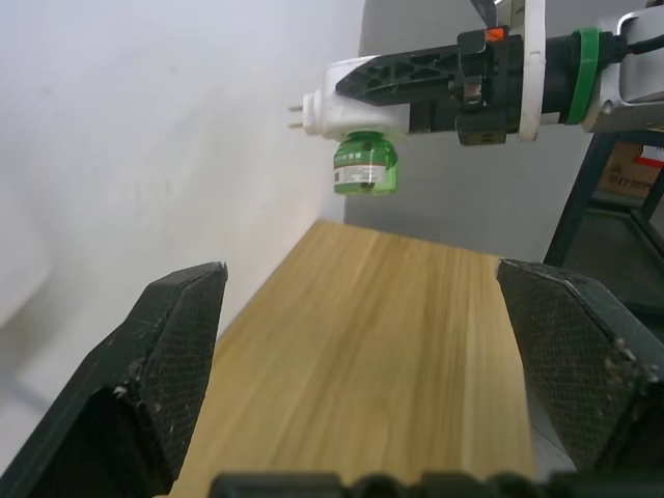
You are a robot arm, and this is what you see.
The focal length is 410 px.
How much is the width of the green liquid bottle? 3.7cm
